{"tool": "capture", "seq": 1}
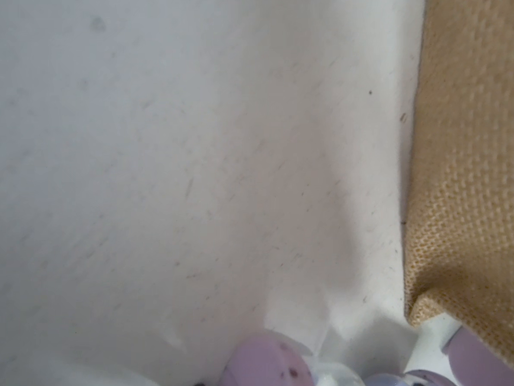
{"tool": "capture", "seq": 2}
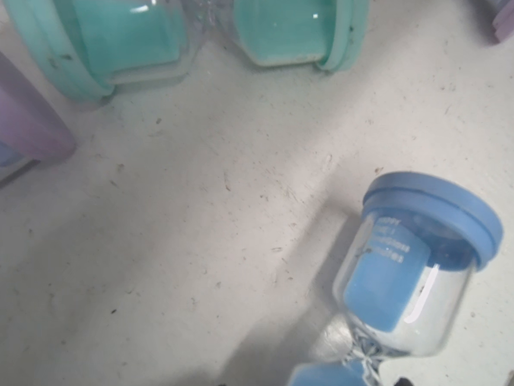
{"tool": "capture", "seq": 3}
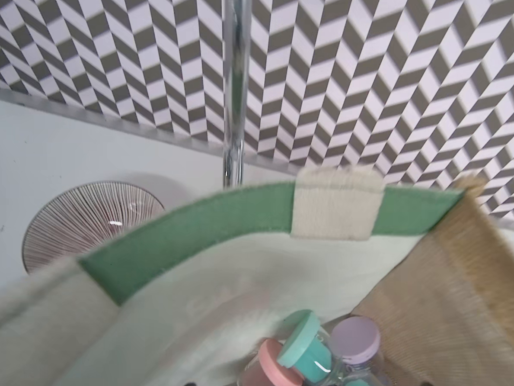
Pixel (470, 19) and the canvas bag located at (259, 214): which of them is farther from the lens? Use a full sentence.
Given pixel (470, 19) and the canvas bag located at (259, 214), the farther one from the lens is pixel (470, 19).
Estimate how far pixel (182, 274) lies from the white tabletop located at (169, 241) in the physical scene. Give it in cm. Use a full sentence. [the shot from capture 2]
A straight line from the white tabletop located at (169, 241) to pixel (182, 274) would be 1.3 centimetres long.
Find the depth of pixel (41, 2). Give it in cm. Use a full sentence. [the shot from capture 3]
The camera sees pixel (41, 2) at a depth of 36.7 centimetres.
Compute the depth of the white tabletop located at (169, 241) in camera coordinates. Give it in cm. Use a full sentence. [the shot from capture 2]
Looking through the camera, the white tabletop located at (169, 241) is about 11.4 centimetres away.
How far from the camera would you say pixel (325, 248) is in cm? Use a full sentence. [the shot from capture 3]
Seen from the camera, pixel (325, 248) lies at a depth of 15.4 centimetres.
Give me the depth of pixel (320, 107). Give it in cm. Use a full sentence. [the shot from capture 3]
The distance from the camera to pixel (320, 107) is 38.8 centimetres.
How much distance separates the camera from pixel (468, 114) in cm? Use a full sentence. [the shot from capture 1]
The camera is separated from pixel (468, 114) by 8.6 centimetres.
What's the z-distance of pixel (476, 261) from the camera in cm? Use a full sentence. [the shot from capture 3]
The camera is separated from pixel (476, 261) by 12.4 centimetres.
